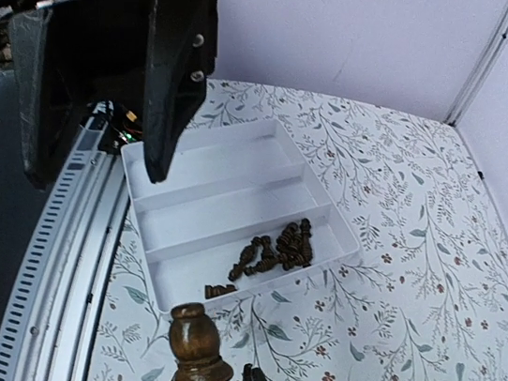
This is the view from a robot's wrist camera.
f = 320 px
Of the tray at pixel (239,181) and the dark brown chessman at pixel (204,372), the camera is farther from the tray.
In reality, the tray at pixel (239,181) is 26.8 centimetres wide.
